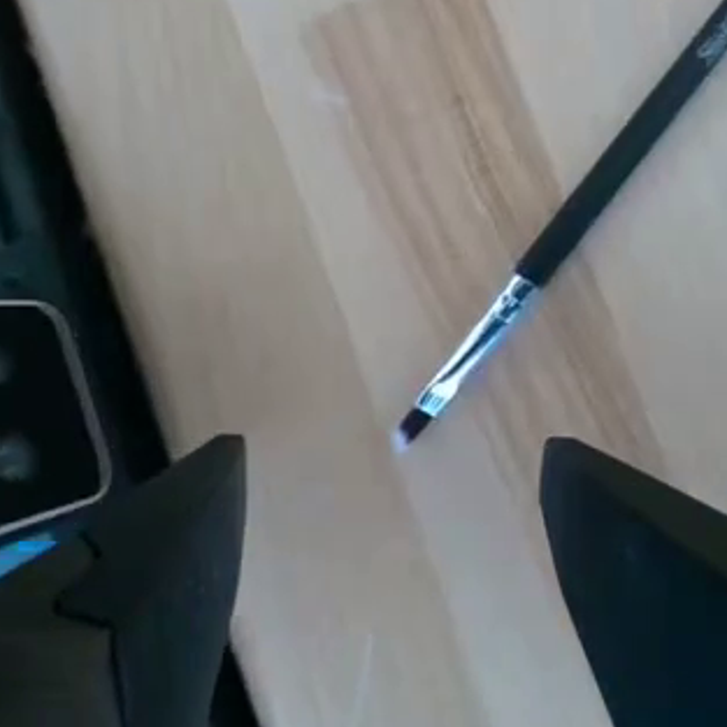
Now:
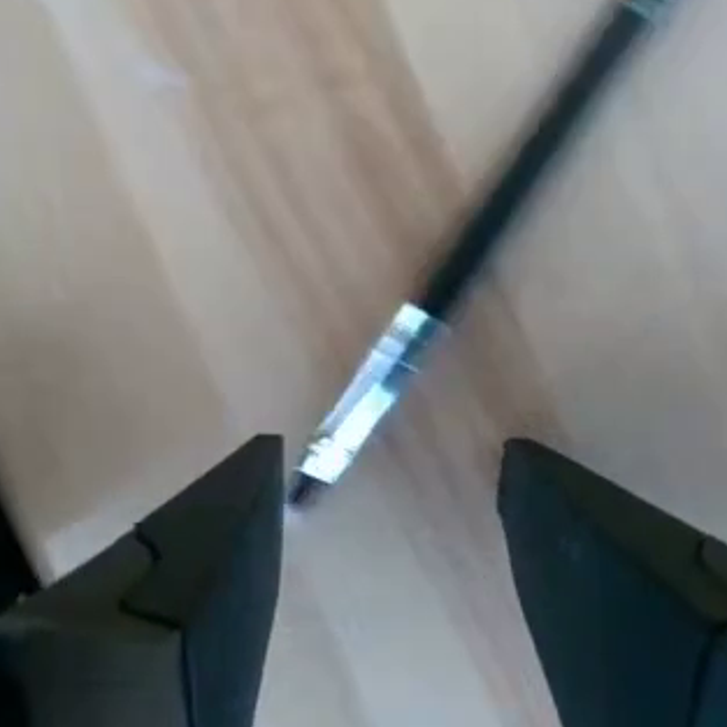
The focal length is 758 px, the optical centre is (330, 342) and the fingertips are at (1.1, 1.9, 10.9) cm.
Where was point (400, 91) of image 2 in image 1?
[514, 113]
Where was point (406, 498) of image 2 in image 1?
[497, 430]
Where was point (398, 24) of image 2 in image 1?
[514, 59]
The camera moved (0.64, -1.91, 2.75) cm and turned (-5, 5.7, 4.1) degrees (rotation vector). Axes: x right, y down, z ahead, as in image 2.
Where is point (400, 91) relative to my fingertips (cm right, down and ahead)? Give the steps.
In image 1: (514, 113)
Lens distortion: small
With the camera's turn undone = (514, 113) rotated by (5, -5.7, -4.1) degrees = (421, 33)
Shift in y = 33 - 91 = -58 px
Pixels from centre = 33 - 342 = -309 px
Depth = (focal length × move down - pixels from centre × move ahead) / shift = (758 × (-1.91) - (-309) × 2.75) / (-58) = (-1447.78 - (-849.75)) / (-58) = -598.03 / (-58) = 10.3 cm
Right of the camera = (x - centre x) × depth / focal length = (400 - 330) × 10.3 / 758 = 1.0 cm
Down from the camera = (y - centre y) × depth / focal length = (91 - 342) × 10.3 / 758 = -3.4 cm
From the fingertips = (right, down, depth) - fingertips = (1.0, -3.4, 10.3) - (1.1, 1.9, 10.9) = (-0.1, -5.3, -0.6) cm
Between the fingers? no
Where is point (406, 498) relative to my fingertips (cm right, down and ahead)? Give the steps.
In image 1: (497, 430)
Lens distortion: small
With the camera's turn undone = (497, 430) rotated by (5, -5.7, -4.1) degrees = (422, 353)
Shift in y = 353 - 498 = -145 px
Pixels from centre = 353 - 342 = 11 px
Depth = (focal length × move down - pixels from centre × move ahead) / shift = (758 × (-1.91) - 11 × 2.75) / (-145) = (-1447.78 - 30.25) / (-145) = -1478.03 / (-145) = 10.2 cm
Right of the camera = (x - centre x) × depth / focal length = (406 - 330) × 10.2 / 758 = 1.0 cm
Down from the camera = (y - centre y) × depth / focal length = (498 - 342) × 10.2 / 758 = 2.1 cm
From the fingertips = (right, down, depth) - fingertips = (1.0, 2.1, 10.2) - (1.1, 1.9, 10.9) = (-0.1, 0.2, -0.7) cm
Between the fingers? yes
